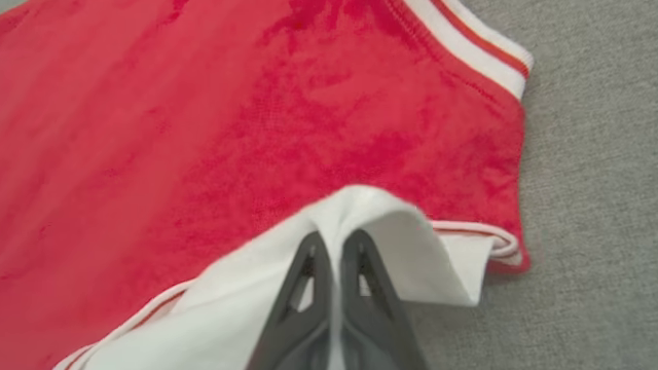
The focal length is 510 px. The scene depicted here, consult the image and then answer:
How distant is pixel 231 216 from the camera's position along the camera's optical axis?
208 millimetres

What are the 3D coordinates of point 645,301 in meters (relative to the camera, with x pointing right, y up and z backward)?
(0.091, -0.034, -0.145)

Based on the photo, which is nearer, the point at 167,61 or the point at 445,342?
the point at 445,342

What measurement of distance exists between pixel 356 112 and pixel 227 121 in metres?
0.062

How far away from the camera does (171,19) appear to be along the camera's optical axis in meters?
0.283

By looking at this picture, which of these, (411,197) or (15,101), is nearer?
(411,197)

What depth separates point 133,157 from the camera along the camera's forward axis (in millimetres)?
247

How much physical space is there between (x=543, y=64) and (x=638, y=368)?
0.103 metres

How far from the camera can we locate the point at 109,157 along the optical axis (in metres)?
0.254

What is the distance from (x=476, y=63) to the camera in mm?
182

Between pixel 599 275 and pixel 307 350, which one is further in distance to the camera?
pixel 599 275

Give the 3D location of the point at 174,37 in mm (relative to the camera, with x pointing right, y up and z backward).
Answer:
(-83, 79, -273)

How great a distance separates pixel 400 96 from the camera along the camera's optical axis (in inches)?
7.65

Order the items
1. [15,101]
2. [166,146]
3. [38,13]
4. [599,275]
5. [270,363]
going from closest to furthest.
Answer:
1. [270,363]
2. [599,275]
3. [166,146]
4. [15,101]
5. [38,13]

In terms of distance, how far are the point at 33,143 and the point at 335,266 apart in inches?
10.55

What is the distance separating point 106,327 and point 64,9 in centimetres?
24.0

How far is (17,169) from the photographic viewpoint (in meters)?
0.289

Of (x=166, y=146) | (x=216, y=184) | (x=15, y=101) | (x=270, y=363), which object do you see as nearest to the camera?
(x=270, y=363)

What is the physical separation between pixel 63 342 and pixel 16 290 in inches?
2.07

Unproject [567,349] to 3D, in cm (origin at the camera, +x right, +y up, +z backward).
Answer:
(7.1, -4.9, -15.0)

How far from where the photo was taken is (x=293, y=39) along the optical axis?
0.227m

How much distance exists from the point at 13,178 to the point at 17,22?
0.517ft

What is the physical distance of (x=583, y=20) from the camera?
180mm
